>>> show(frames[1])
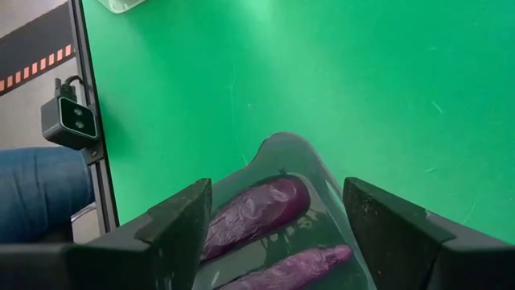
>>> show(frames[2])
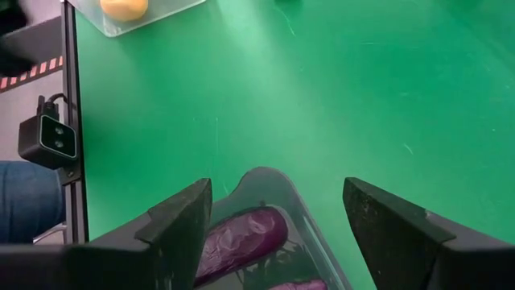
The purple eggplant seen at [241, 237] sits 0.133 meters from the gripper's fingertips.
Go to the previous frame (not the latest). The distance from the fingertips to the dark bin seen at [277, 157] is 0.097 meters.
